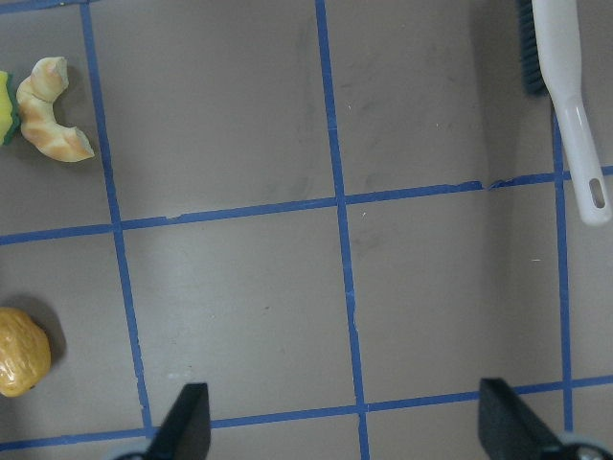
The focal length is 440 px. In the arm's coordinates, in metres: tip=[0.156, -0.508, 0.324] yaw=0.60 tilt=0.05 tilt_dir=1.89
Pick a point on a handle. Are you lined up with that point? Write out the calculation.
Handle: at (586, 172)
Going straight down, the gripper lands at: (317, 268)
Offset right in the image ≈ 0.245 m
Offset up in the image ≈ 0.093 m
Image right, in the arm's axes = (cos(yaw), sin(yaw)) = (cos(0.60), sin(0.60)) = (0.825, 0.565)
Image up, in the arm's axes = (-sin(yaw), cos(yaw)) = (-0.565, 0.825)
Move = offset right × image right + offset up × image up = 0.245 × (0.825, 0.565) + 0.093 × (-0.565, 0.825) = (0.150, 0.215) m
Target = tip + move = (0.156, -0.508) + (0.150, 0.215) = (0.306, -0.293) m
Distance to move = √(0.150² + 0.215²) = 0.262 m
Lined up (within 0.02 m)? 0.262 ≥ 0.02, so no
